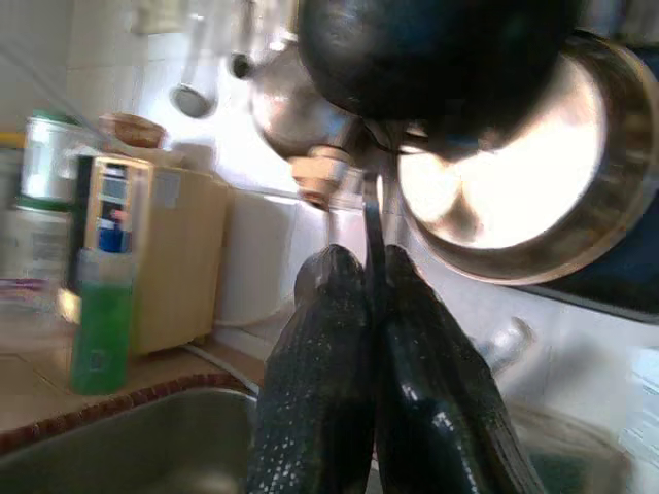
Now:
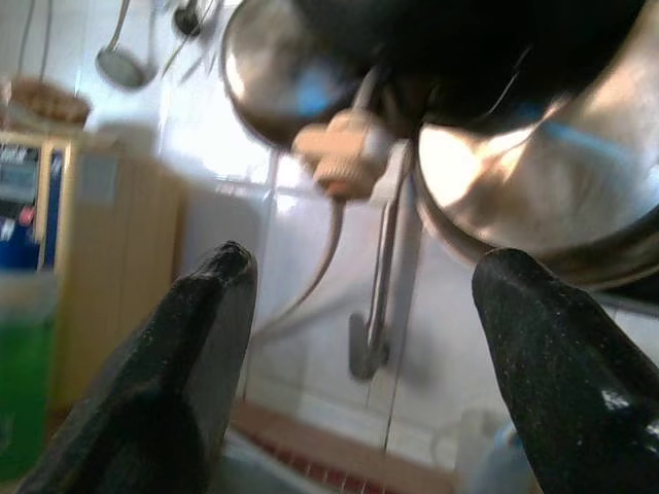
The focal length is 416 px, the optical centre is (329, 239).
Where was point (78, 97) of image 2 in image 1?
[156, 126]
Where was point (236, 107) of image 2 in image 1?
[264, 136]
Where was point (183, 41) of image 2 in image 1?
[236, 82]
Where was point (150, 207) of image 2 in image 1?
[204, 210]
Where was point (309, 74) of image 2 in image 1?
[315, 114]
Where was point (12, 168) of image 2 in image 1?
[110, 180]
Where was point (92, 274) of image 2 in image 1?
[160, 258]
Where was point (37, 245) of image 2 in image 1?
[124, 236]
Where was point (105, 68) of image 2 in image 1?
[178, 102]
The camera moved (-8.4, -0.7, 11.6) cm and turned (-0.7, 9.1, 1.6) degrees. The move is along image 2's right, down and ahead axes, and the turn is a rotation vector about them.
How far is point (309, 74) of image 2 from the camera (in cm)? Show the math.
Same point in image 1: (315, 114)
Lens distortion: small
Corrected for the turn = (315, 114) rotated by (0.7, -9.1, -1.6) degrees = (244, 107)
Parallax in x = 244 - 309 = -65 px
Pixels from centre = 244 - 329 = -85 px
Depth = (focal length * move right - pixels from centre * move ahead) / parallax = (416 * (-8.4) - (-85) * 11.6) / (-65) = (-3494.4 - (-986)) / (-65) = -2508.4 / (-65) = 38.6 cm
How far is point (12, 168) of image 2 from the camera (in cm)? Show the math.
Same point in image 1: (110, 180)
Lens distortion: small
Corrected for the turn = (110, 180) rotated by (0.7, -9.1, -1.6) degrees = (15, 176)
Parallax in y = 176 - 168 = 8 px, too small to triangulate
Estimated depth ~ 42.6 cm
